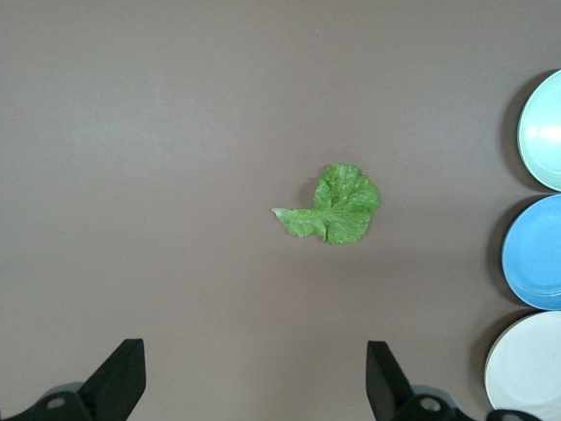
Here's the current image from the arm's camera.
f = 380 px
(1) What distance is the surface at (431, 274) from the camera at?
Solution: about 25.1 in
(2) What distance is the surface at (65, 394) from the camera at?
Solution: about 4.2 in
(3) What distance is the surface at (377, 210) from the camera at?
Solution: about 24.4 in
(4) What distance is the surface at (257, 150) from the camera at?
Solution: about 23.7 in
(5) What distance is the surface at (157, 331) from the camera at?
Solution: about 24.8 in
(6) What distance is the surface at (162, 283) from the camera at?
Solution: about 24.4 in
